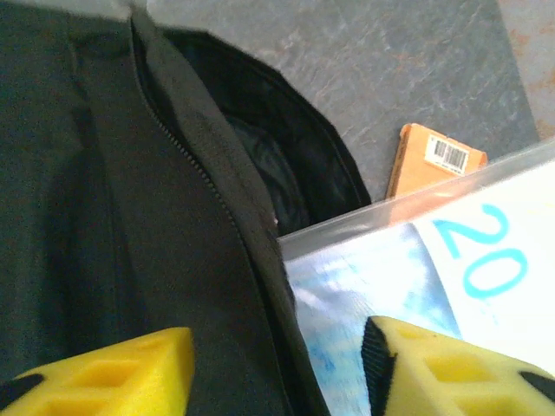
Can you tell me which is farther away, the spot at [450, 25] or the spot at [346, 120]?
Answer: spot at [450, 25]
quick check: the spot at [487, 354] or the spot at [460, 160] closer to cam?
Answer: spot at [487, 354]
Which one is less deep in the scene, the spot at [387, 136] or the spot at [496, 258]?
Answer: spot at [496, 258]
